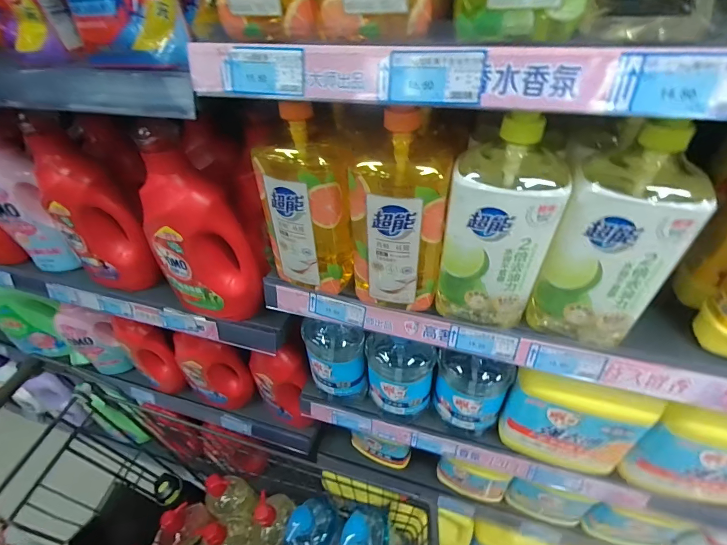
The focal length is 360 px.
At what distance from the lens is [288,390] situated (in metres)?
0.82

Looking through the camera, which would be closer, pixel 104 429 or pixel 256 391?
pixel 104 429

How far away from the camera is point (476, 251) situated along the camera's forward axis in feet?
1.24

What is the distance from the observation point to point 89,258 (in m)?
0.64

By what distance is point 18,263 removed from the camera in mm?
697

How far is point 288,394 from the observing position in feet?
2.70

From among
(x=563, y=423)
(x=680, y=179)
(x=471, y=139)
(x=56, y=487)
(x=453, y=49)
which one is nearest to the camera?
(x=453, y=49)

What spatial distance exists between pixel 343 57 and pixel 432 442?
648 mm

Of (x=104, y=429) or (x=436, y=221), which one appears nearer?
(x=436, y=221)

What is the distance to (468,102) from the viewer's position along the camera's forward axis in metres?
0.29

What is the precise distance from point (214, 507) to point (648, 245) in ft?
2.91

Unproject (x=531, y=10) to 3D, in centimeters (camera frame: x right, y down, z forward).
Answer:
(11.9, -18.5, 25.7)

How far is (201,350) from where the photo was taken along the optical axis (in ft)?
2.61

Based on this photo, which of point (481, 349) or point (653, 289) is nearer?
point (653, 289)

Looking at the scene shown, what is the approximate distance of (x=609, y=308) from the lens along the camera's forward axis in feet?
1.25

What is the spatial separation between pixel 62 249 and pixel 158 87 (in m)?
0.53

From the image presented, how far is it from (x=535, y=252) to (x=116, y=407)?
2.809 feet

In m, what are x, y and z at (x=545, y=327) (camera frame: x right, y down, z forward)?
(0.223, 0.068, 0.447)

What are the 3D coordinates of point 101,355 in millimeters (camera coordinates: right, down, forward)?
(-685, 218, 953)

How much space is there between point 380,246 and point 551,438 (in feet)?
1.41

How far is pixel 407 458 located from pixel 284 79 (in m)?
0.84

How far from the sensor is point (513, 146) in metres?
0.34

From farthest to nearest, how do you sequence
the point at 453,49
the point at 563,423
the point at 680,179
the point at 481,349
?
1. the point at 563,423
2. the point at 481,349
3. the point at 680,179
4. the point at 453,49
